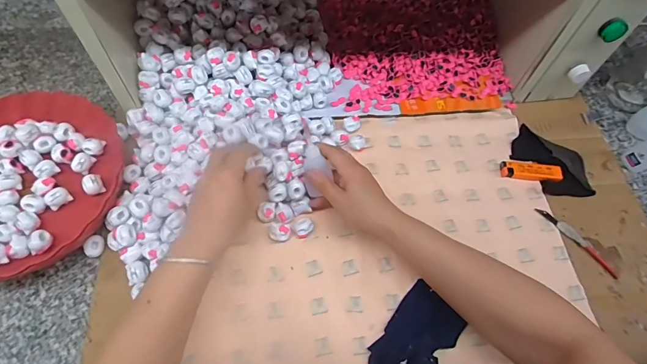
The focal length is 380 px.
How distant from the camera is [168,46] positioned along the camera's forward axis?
516mm

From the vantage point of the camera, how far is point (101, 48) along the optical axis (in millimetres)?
412

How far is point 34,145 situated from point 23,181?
0.157ft

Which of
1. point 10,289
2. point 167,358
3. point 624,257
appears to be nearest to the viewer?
point 167,358

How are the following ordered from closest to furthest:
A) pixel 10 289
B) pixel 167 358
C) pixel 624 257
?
pixel 167 358
pixel 10 289
pixel 624 257

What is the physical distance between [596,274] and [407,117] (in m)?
0.31

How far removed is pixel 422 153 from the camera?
0.54 m

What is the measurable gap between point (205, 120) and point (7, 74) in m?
0.35

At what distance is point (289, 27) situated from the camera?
0.61m

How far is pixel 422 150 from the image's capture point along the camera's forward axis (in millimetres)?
539

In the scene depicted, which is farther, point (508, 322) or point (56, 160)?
point (56, 160)

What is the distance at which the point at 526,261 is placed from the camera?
1.534ft

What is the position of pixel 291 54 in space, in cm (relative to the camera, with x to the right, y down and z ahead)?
(-4.7, -18.7, 55.3)

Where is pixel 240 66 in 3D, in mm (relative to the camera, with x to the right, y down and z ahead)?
(-112, -156, 510)

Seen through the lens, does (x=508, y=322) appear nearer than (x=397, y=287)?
Yes

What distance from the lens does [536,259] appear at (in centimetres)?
46.9

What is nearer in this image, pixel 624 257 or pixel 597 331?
pixel 597 331

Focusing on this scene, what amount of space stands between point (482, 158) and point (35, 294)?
0.59 meters

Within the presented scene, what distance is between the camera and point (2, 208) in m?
0.45

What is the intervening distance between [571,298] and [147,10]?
0.65 meters

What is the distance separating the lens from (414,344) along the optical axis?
1.333 ft

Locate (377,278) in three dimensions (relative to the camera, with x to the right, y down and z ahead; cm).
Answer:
(6.4, 11.6, 45.2)

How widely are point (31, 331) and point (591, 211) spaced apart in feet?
2.25
